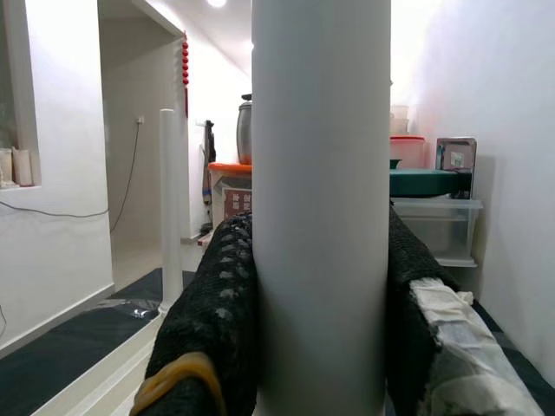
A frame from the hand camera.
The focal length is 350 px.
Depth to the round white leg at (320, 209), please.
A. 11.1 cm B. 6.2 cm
B.

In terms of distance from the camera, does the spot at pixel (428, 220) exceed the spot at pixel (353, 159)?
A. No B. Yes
B.

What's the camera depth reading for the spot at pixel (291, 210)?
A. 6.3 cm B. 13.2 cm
A.

